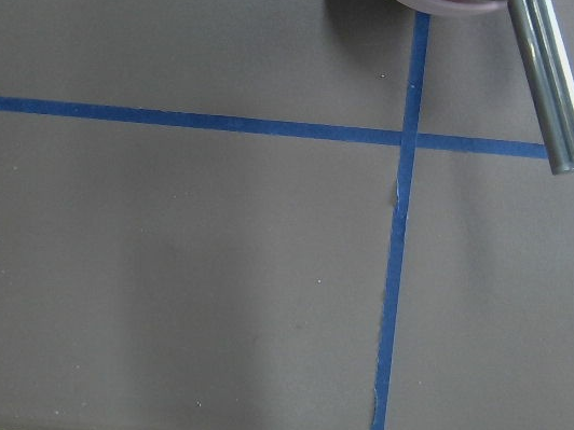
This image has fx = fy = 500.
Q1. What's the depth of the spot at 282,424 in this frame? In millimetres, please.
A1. 360 mm

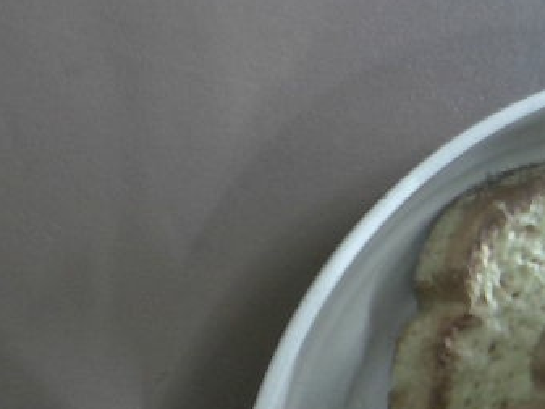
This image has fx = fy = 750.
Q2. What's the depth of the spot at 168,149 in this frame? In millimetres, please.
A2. 162 mm

